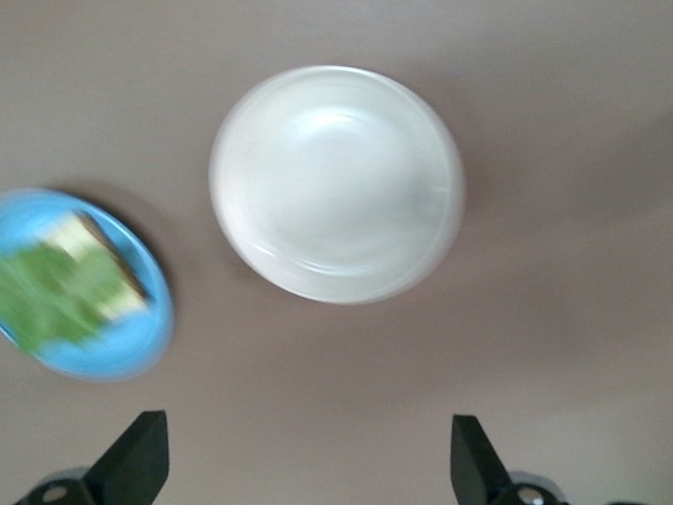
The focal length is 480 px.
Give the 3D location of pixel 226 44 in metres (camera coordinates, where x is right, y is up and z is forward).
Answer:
(-0.087, 0.165, 0.380)

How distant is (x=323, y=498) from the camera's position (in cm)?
57.7

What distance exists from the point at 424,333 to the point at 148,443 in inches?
14.04

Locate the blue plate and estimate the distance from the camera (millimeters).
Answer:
(131, 341), 496 millimeters

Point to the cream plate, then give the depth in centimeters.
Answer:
(337,185), 41.1 centimeters

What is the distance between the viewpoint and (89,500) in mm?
109

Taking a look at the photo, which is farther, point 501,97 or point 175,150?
point 175,150

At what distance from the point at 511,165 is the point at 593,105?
0.241 ft

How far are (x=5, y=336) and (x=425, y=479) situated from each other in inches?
19.47

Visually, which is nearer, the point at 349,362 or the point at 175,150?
the point at 175,150

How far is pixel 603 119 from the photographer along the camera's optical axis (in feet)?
1.20

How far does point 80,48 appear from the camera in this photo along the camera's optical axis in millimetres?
397

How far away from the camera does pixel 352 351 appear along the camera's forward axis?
1.589ft

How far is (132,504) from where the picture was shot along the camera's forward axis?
0.415 ft

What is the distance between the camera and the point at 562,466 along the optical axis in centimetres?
51.1

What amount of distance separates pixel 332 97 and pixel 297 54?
43 mm

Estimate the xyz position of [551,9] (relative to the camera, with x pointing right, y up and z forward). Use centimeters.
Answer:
(15.5, 17.5, 34.1)

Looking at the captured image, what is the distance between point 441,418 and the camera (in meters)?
0.51

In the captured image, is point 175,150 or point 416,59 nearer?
point 416,59
